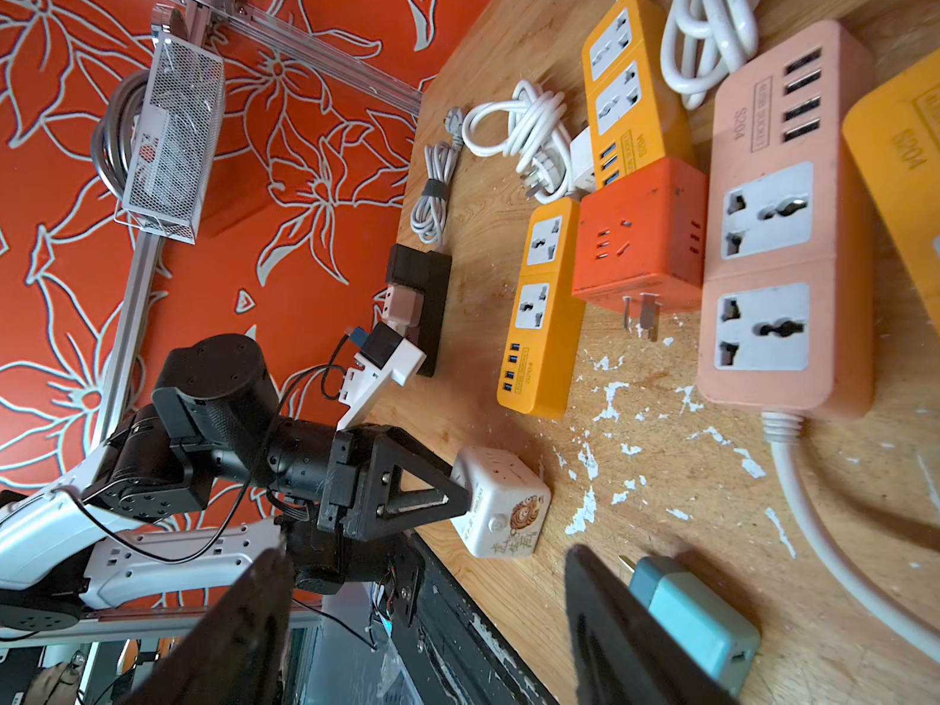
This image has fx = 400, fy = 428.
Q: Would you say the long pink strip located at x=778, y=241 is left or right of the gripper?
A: The long pink strip located at x=778, y=241? right.
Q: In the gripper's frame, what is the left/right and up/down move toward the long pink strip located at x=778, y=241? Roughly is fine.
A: You'd move 15 cm to the right and 5 cm up.
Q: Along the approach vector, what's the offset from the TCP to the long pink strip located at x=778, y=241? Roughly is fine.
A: Close to 11 cm.
